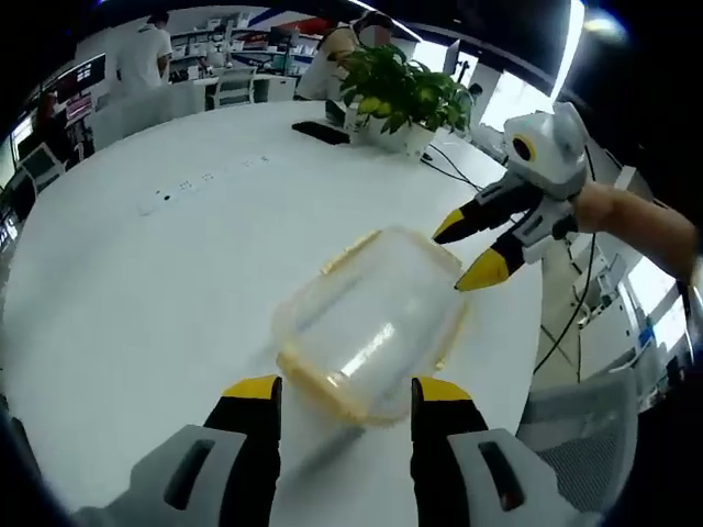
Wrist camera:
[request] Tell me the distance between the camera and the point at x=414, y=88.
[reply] 16.6 inches
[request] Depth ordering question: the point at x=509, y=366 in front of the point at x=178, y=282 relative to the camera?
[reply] no
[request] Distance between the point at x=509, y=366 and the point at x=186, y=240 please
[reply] 17.6 inches
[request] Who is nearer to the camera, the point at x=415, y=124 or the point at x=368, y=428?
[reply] the point at x=368, y=428
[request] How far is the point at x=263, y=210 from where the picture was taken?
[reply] 11.9 inches
